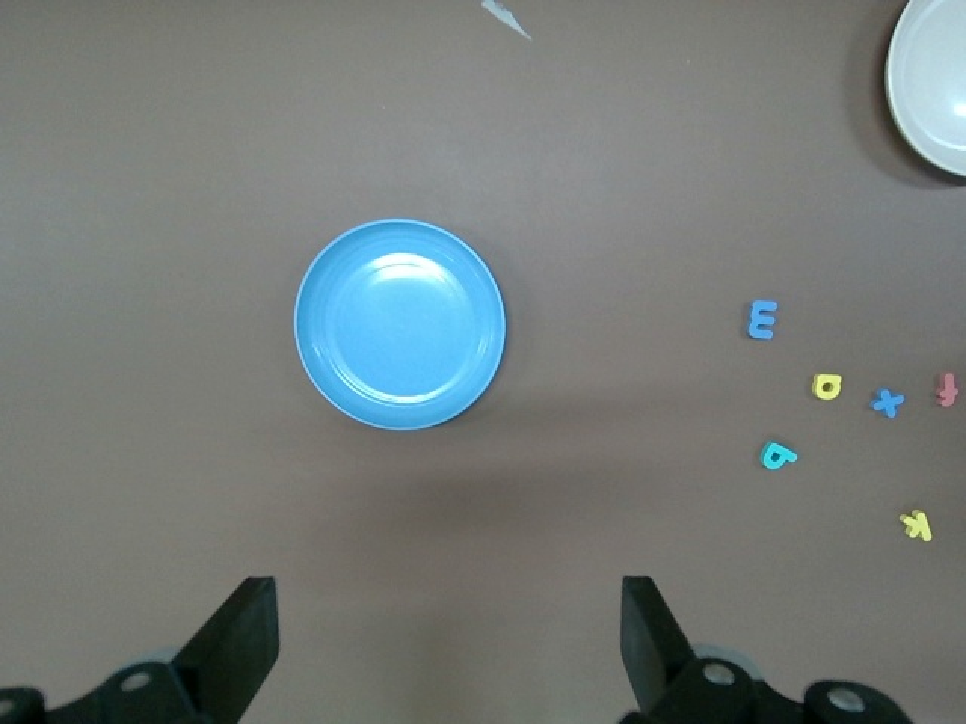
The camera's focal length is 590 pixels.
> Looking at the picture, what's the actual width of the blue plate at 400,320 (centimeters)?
20cm.
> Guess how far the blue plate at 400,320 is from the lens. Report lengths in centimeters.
56cm.
